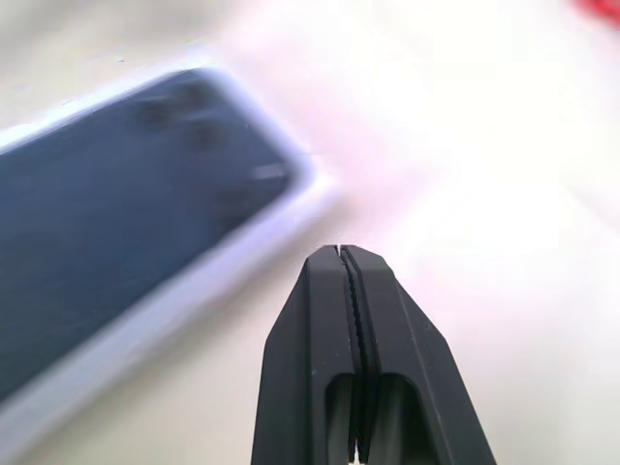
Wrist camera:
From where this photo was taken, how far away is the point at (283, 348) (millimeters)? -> The camera is 65 mm from the point at (283, 348).
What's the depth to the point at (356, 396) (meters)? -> Maybe 0.061 m.
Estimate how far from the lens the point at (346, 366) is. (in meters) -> Roughly 0.059 m.
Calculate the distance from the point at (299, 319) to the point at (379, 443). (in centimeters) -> Around 2.5 cm.
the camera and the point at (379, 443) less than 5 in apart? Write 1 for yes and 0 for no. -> 1
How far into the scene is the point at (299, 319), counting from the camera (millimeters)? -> Maybe 68 mm.
